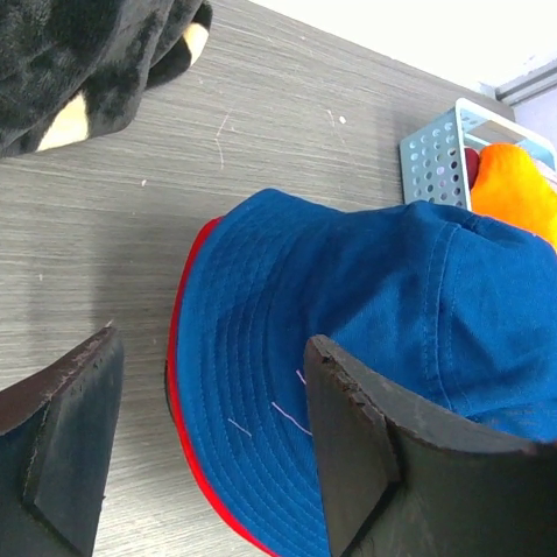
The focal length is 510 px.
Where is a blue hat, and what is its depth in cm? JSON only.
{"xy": [413, 338], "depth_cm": 20.7}
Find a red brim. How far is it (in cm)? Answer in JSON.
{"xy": [173, 371], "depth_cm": 26.6}
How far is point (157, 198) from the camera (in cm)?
40.3
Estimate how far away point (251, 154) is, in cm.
46.6
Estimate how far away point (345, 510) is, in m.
0.099
